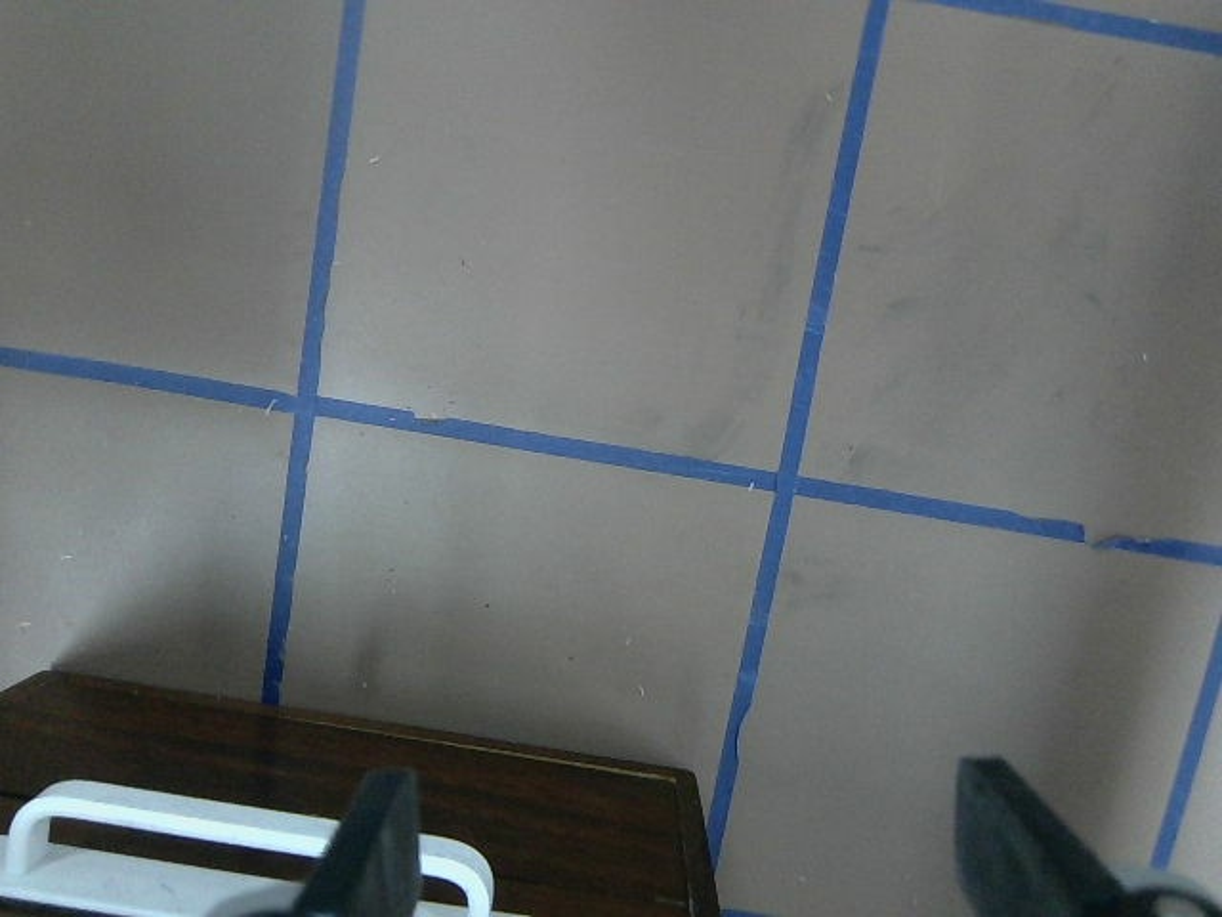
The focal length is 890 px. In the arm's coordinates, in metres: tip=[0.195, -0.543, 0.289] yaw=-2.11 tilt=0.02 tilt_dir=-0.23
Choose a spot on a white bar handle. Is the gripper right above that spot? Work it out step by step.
White bar handle: pixel (125, 807)
Going straight down, the gripper lands at: (647, 528)
Error right in the picture ≈ -0.182 m
Error up in the picture ≈ -0.066 m
Picture right, in the arm's axes = (cos(yaw), sin(yaw)) = (cos(-2.11), sin(-2.11)) = (-0.513, -0.858)
Picture up, in the arm's axes = (-sin(yaw), cos(yaw)) = (0.858, -0.513)
Move = error right × picture right + error up × picture up = -0.182 × (-0.513, -0.858) + (-0.066) × (0.858, -0.513) = (0.037, 0.190) m
Target = tip + move = (0.195, -0.543) + (0.037, 0.190) = (0.232, -0.353) m
Length of the move = √(0.037² + 0.190²) = 0.194 m
Lined up (within 0.02 m)? 0.194 ≥ 0.02, so no
